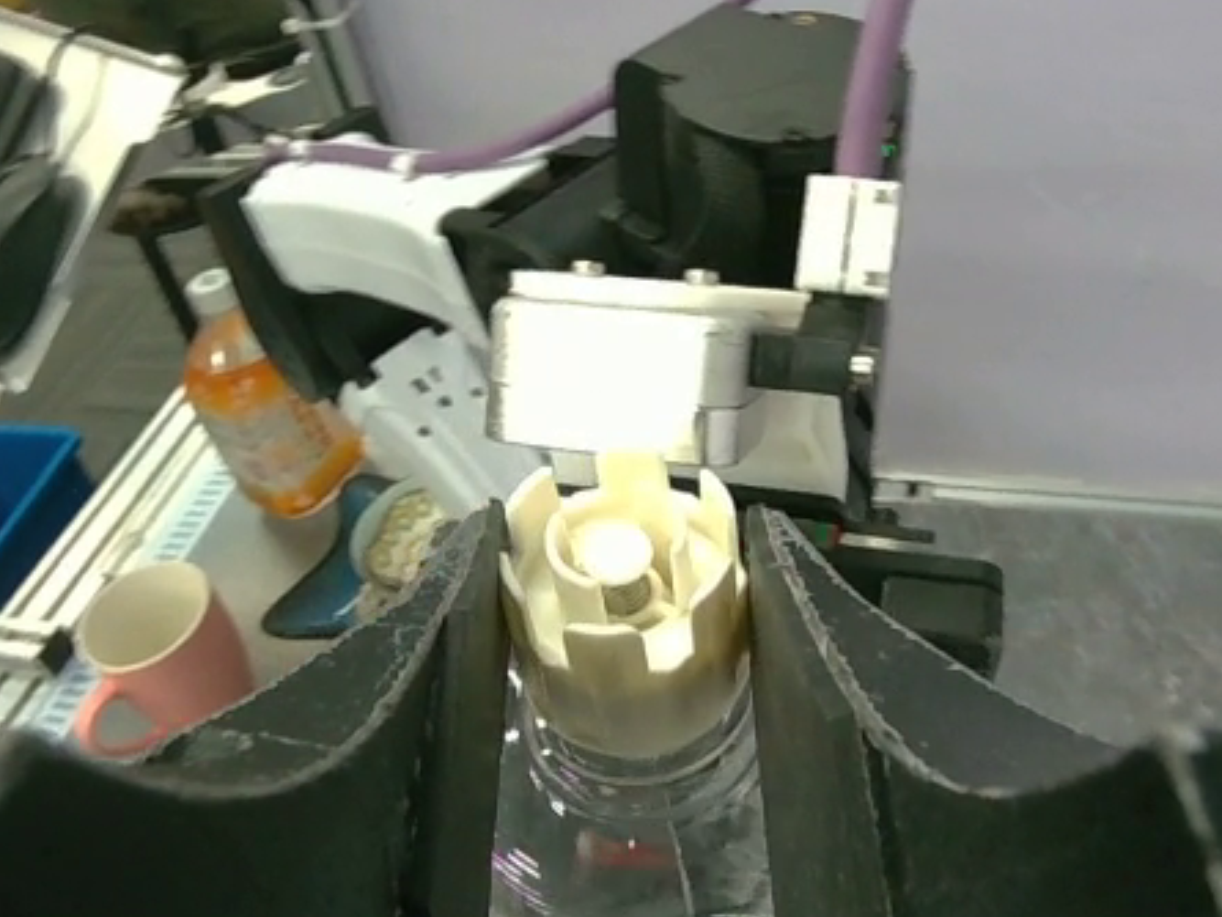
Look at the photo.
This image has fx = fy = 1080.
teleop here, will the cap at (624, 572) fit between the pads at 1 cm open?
No
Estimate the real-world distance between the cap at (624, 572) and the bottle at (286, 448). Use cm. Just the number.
72
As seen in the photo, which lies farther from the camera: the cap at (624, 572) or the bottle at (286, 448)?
bottle
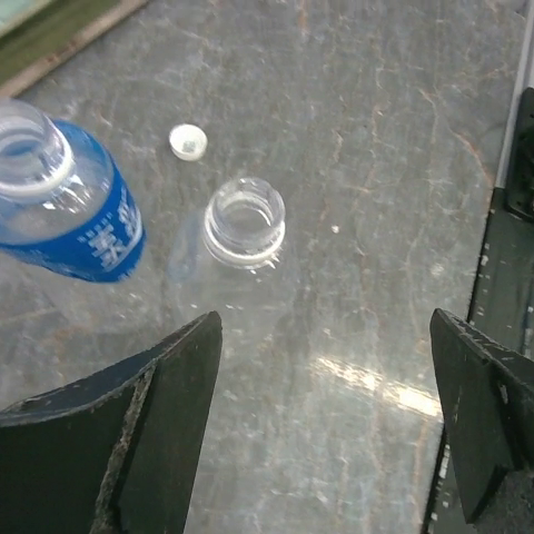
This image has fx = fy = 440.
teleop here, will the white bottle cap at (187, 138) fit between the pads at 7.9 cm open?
Yes
